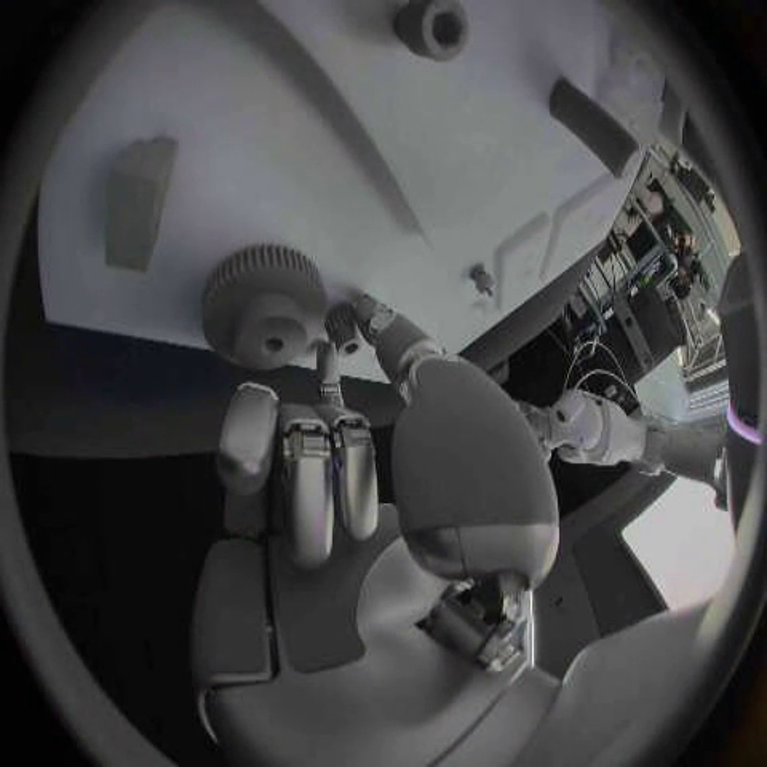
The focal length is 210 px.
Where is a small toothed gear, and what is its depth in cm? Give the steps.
Position in the image: (262, 299)
Edges: (265, 245), (265, 369)
Size in pixels = 369 − 245 = 124 px
Real size ≈ 4.8 cm
Distance = focal length × real size / size in pixels = 210 × 4.8 / 124 = 8.1 cm
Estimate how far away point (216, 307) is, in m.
0.07
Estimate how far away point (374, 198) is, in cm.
7.8
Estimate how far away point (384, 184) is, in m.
0.07
